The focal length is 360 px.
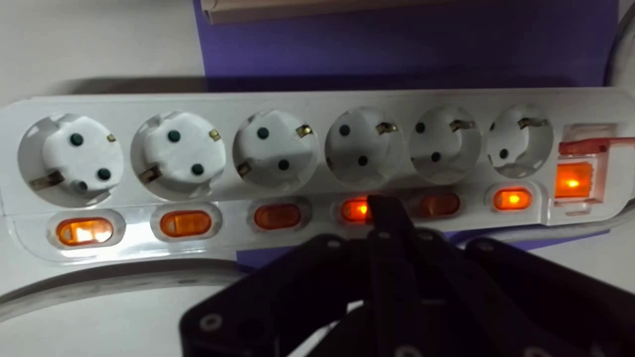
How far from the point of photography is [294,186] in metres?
0.175

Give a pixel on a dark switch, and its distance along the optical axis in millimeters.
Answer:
[277, 216], 173 millimeters

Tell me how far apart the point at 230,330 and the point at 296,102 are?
4.24 inches

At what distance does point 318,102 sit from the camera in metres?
0.167

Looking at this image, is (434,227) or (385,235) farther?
(434,227)

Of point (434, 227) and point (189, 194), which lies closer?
point (189, 194)

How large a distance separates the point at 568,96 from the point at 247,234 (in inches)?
7.03

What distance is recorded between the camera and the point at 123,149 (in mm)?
154

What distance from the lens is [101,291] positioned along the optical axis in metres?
0.187

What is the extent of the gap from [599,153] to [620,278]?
0.138 m

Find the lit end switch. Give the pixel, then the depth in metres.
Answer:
(573, 181), 0.202 metres

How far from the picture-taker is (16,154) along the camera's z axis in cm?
14.6

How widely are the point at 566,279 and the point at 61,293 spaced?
21.9 cm

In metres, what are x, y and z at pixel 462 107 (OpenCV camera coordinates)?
(0.071, -0.036, 0.180)

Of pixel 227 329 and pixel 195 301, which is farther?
pixel 195 301

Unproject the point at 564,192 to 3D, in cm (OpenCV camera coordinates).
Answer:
(13.7, 0.7, 20.3)

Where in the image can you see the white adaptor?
[321, 195]

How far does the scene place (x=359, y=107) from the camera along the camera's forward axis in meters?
0.173

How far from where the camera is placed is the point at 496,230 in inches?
8.95

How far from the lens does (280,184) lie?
178mm
